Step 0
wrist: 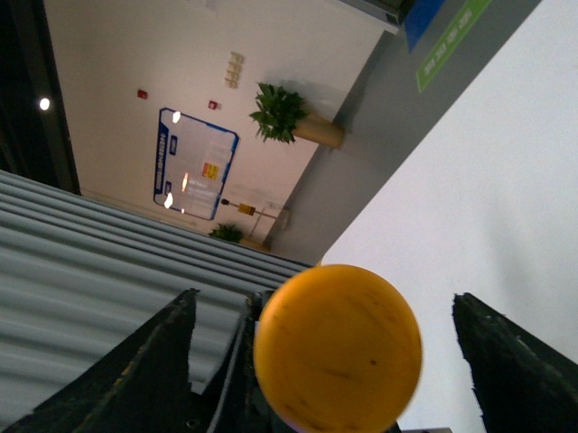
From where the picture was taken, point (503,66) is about 0.428 meters away.
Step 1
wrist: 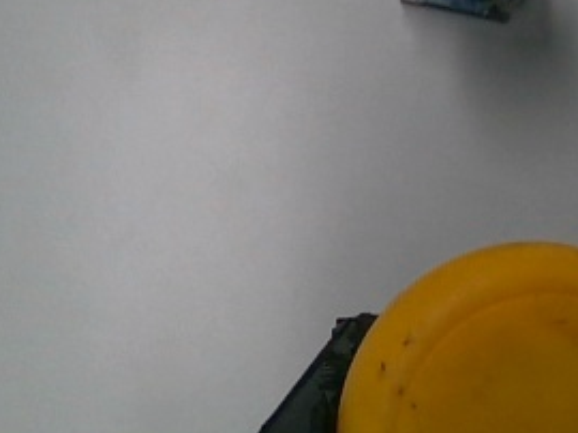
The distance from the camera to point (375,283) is 0.206 meters.
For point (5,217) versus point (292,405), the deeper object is point (5,217).
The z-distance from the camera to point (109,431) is 0.200 meters.
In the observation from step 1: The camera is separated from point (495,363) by 0.075 meters.
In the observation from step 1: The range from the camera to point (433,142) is 0.216 meters.
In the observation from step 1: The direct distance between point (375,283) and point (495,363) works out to 0.131 meters.
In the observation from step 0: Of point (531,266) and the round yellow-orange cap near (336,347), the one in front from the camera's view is the round yellow-orange cap near (336,347).
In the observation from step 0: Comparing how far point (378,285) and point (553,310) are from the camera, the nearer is point (378,285).
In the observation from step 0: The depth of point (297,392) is 0.075 meters.
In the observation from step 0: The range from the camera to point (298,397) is 0.075 meters.
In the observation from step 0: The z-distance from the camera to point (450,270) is 0.414 meters.
